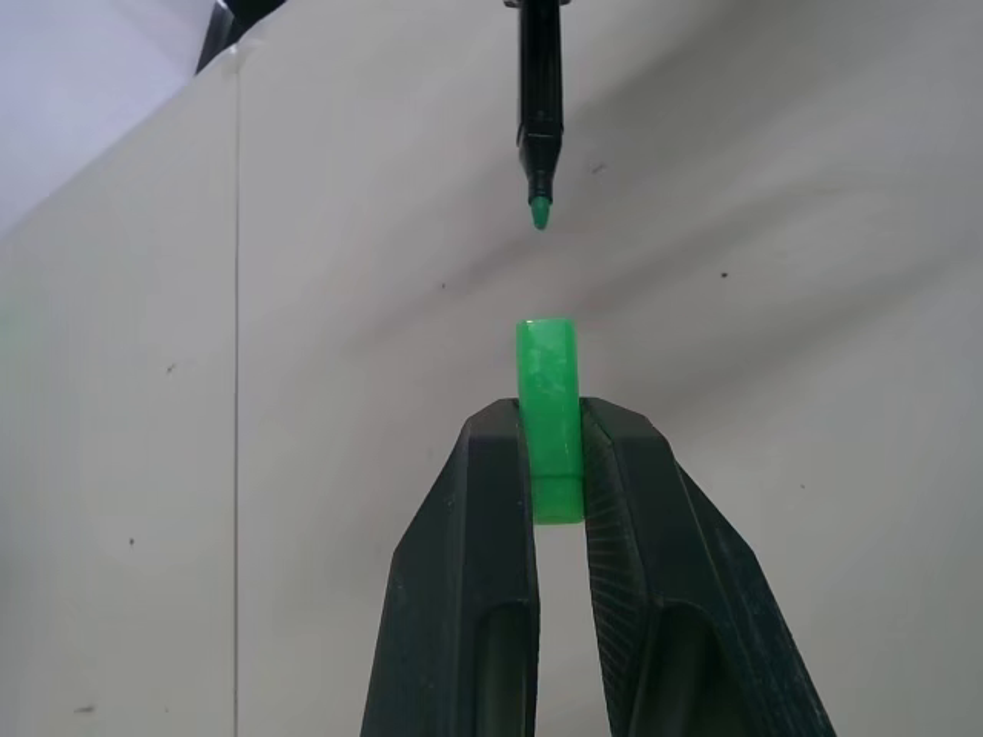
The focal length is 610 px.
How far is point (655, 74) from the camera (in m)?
0.244
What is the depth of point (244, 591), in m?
0.239
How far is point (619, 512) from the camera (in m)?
0.069
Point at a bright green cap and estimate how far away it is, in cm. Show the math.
Location: (547, 393)
Edge pixels: (544, 320), (555, 524)
Size in pixels = sqrt((555 - 544)**2 + (524 - 320)**2) = 204 px
True size ~ 3.2 cm
Depth = focal length * true size / size in pixels = 610 * 3.2 / 204 = 9.6 cm
